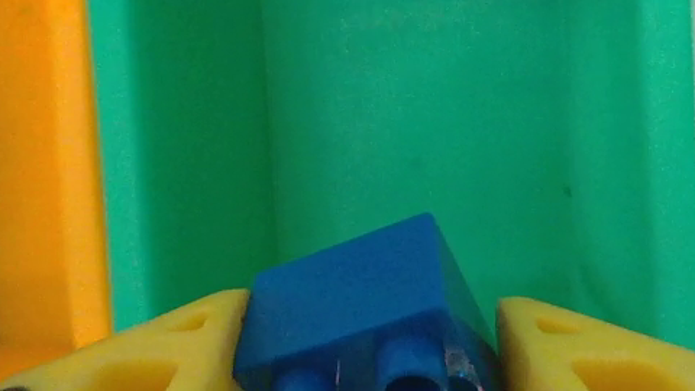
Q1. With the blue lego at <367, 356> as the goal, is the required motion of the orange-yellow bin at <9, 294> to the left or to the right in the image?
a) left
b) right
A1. b

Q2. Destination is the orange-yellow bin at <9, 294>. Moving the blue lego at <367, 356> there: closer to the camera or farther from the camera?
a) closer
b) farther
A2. b

